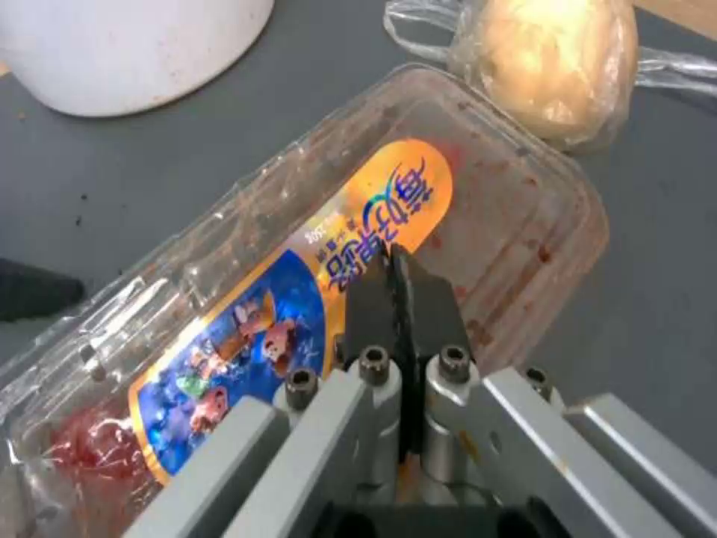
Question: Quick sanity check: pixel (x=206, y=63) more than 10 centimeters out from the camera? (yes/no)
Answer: yes

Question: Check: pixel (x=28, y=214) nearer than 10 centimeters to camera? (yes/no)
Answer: no

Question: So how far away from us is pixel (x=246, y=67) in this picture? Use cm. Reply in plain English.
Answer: The depth of pixel (x=246, y=67) is 24.4 centimeters.

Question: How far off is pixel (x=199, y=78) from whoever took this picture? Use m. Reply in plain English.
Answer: The range from the camera to pixel (x=199, y=78) is 0.234 meters.

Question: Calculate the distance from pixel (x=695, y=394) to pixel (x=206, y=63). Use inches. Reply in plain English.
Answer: Straight-line distance, pixel (x=695, y=394) to pixel (x=206, y=63): 10.9 inches.

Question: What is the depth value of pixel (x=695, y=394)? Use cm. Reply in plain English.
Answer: In this image, the depth of pixel (x=695, y=394) is roughly 13.1 centimeters.

